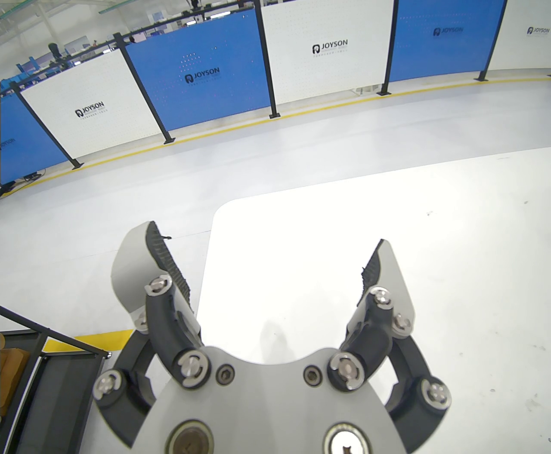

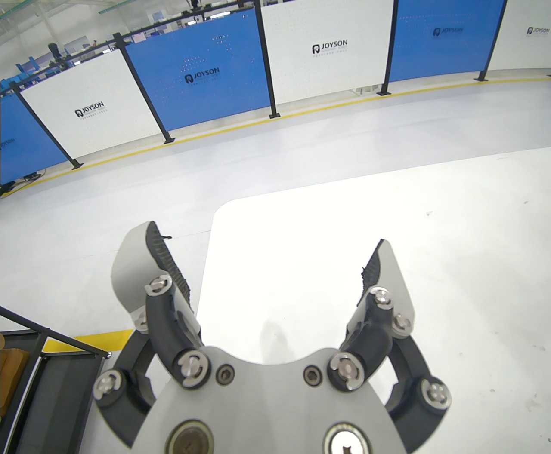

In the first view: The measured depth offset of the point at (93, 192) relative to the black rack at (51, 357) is 4.3ft.
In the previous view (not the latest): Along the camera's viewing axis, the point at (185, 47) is 6.8ft out.
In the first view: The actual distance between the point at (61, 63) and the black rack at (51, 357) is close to 10.3ft.
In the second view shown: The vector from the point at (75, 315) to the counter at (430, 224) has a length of 5.7ft.
